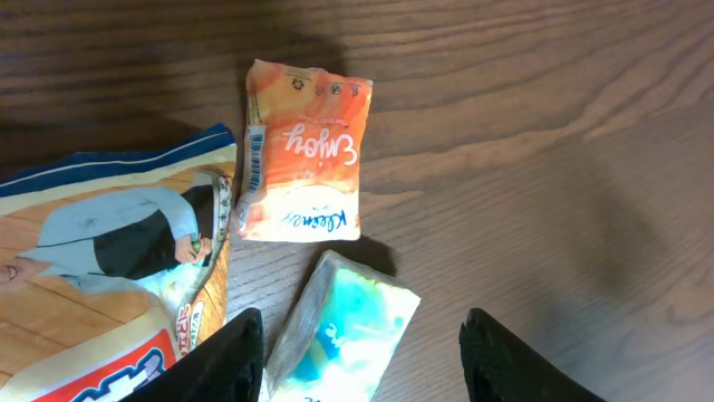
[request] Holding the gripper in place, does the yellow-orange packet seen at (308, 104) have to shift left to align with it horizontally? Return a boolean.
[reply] False
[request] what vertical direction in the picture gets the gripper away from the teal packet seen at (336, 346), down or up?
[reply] up
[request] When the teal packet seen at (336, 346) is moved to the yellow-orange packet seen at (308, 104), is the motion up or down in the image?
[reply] up
